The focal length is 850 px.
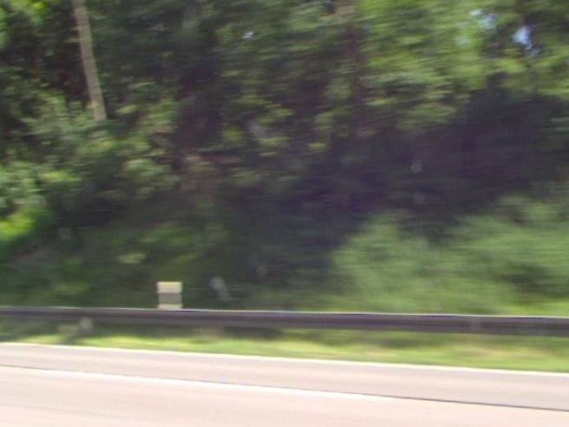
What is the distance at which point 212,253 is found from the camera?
24377mm

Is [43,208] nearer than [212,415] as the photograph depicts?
No

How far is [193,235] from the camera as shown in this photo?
2671cm

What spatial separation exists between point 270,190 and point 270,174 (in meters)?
0.94

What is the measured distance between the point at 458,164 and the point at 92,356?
11.1 metres

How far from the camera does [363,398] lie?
10.1 m

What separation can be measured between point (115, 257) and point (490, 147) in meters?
11.6

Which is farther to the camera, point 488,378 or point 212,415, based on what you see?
point 488,378

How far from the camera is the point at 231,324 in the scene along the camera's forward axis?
1729 centimetres

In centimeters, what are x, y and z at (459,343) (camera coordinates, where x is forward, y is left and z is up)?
(1726, -363, -258)

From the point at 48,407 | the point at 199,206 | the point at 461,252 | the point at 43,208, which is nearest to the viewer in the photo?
the point at 48,407

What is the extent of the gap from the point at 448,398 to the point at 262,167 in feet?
70.4

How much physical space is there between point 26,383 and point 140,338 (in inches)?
273

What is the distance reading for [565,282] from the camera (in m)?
17.7

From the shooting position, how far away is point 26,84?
45.5 m

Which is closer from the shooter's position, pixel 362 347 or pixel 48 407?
pixel 48 407

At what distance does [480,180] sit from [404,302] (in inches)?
179

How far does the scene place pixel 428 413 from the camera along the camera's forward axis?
29.6ft

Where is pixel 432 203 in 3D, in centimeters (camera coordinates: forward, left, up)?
(2145, -378, 25)

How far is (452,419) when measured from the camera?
8.60 m

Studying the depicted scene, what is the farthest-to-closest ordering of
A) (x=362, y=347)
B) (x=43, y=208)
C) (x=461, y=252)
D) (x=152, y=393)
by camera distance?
(x=43, y=208) → (x=461, y=252) → (x=362, y=347) → (x=152, y=393)

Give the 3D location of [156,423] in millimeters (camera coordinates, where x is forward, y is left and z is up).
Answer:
(8688, 1290, -2065)

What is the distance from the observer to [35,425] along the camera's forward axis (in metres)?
8.59
